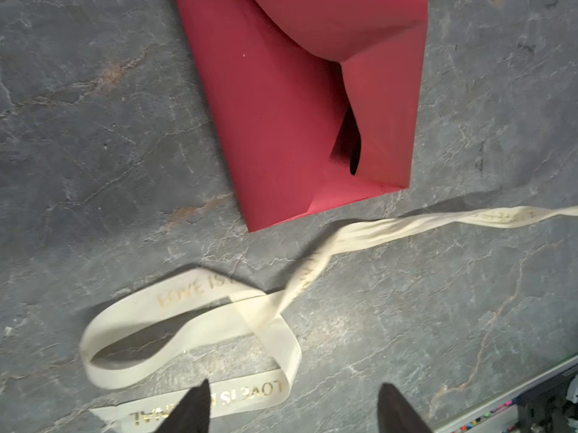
(1) Should the cream printed ribbon at (249,315) go left or right, in this view, to end up in line with the gripper?
Solution: right
(2) Quick one: down or up in the image to get the gripper lined up with the red paper at (277,91)?
Solution: up
(3) In this photo, would you say the red paper at (277,91) is down or up from the cream printed ribbon at (249,315)?
Solution: up
